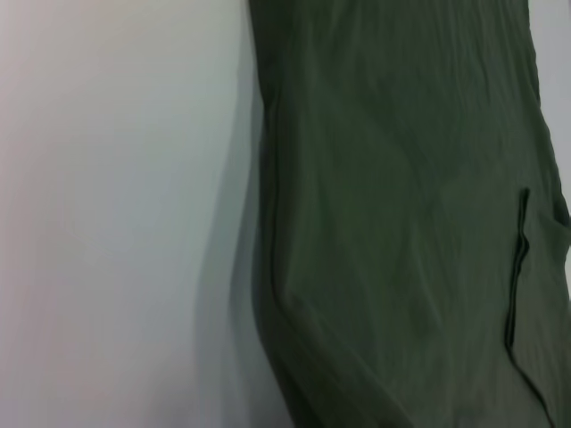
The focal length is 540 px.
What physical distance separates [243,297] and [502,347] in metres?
0.256

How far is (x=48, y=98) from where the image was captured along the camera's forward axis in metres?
0.147

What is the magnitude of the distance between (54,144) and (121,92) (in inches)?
1.19

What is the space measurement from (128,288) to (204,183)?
0.048 metres

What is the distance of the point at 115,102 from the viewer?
0.164 metres

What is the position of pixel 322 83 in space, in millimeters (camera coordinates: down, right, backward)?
(-63, 20, -258)

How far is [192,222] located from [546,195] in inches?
17.80

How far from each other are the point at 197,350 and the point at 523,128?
1.511 ft

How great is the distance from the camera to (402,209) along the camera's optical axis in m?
0.298

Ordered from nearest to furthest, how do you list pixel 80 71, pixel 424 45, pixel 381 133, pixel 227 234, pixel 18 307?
pixel 18 307, pixel 80 71, pixel 227 234, pixel 381 133, pixel 424 45

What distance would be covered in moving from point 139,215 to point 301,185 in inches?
3.02

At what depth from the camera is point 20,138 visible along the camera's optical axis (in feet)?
0.456

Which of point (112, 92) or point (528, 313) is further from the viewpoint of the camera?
point (528, 313)

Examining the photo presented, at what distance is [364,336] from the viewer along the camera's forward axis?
24.0cm

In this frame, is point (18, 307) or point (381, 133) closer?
point (18, 307)

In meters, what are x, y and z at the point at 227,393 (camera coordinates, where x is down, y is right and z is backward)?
(0.057, -0.017, -0.176)

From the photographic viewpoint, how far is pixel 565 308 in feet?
1.633

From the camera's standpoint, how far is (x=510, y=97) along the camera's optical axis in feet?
1.702

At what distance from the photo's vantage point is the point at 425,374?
277 millimetres

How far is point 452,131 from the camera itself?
1.256 feet

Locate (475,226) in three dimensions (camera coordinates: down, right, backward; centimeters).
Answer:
(0.7, 13.6, -38.0)

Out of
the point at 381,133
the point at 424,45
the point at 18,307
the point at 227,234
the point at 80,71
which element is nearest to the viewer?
the point at 18,307

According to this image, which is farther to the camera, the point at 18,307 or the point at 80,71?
the point at 80,71
